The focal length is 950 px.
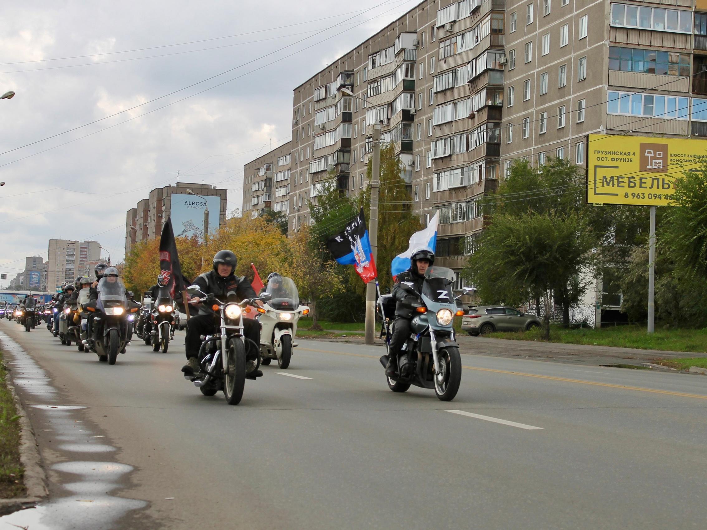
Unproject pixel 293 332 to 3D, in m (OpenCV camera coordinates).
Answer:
(-1.13, 1.28, 18.07)

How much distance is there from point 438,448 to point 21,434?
329 cm

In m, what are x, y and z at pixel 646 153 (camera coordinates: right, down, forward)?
(12.15, -4.62, 39.12)

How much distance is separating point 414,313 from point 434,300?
1.15 ft

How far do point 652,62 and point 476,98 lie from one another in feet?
45.6

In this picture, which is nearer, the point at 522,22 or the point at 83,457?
the point at 83,457

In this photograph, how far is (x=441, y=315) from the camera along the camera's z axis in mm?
10891

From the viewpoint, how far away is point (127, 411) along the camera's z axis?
10047mm

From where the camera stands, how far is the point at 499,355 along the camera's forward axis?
27.1 m

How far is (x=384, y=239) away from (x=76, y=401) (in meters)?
53.6

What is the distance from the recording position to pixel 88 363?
18.1 m

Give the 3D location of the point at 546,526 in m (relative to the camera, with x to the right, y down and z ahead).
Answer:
(1.02, 1.39, 5.02)

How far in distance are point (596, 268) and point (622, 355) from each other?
1661 cm

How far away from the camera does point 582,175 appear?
52.5m

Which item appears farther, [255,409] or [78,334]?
[78,334]

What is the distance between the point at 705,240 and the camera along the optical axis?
27.7 metres

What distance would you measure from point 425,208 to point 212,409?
6205 centimetres

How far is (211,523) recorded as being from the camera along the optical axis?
511cm

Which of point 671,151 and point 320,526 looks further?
point 671,151

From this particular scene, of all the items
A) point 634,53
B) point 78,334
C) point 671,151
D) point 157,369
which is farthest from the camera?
point 634,53

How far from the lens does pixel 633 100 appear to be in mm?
51075

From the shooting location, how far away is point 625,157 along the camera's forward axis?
39.1 metres

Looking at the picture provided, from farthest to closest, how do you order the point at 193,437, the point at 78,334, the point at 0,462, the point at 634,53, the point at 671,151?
1. the point at 634,53
2. the point at 671,151
3. the point at 78,334
4. the point at 193,437
5. the point at 0,462
